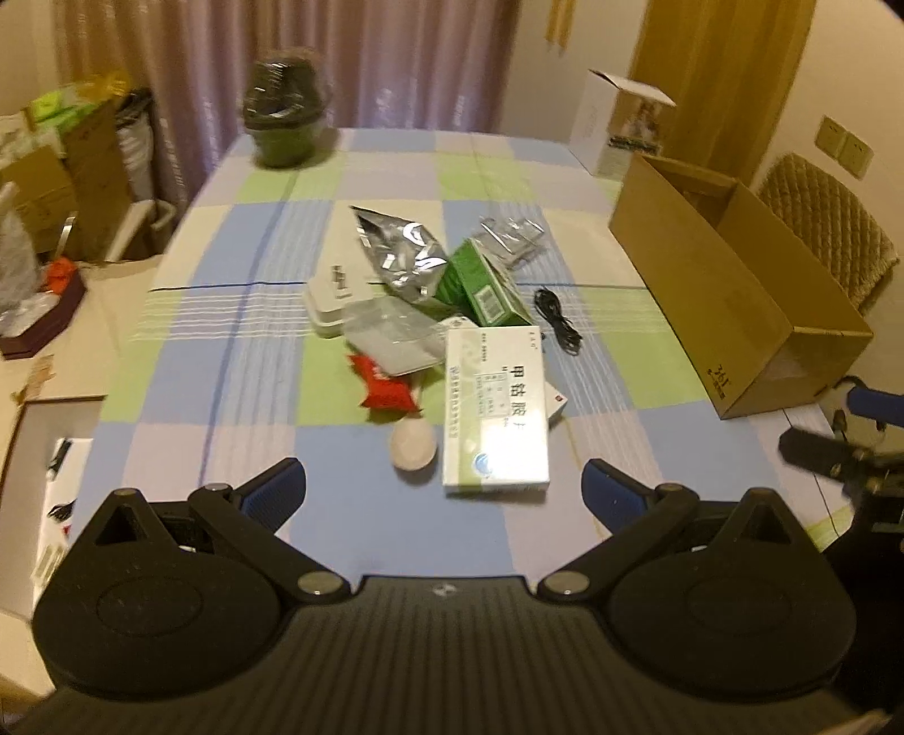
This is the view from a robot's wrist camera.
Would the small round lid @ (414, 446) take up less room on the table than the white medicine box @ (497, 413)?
Yes.
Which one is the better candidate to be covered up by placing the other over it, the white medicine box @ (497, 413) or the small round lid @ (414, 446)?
The small round lid.
